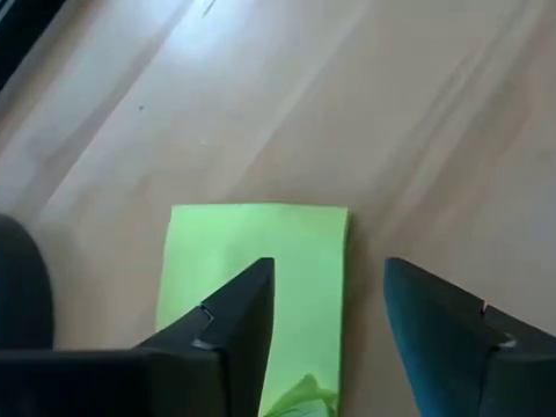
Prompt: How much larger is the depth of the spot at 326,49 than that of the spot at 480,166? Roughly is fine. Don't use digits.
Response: thirty-seven millimetres

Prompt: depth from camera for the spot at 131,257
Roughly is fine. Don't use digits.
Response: one hundred seventy-three millimetres

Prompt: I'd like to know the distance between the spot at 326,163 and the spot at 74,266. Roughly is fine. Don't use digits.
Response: one hundred thirty-one millimetres

